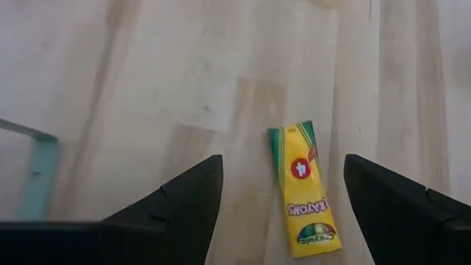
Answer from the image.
1. Left or right of the claw is the crayon box at [305, 190]?
To center on the crayon box at [305, 190], the arm must translate right.
2. What vertical jog, in the gripper frame, puts the fingertips in line with the crayon box at [305, 190]?
Looking through the wrist camera, the vertical separation between the gripper's forward line and the crayon box at [305, 190] is 2.4 in down.
3. gripper pushed 2 in where it points... still short of the crayon box at [305, 190]? Write 1 for yes and 0 for no.
1
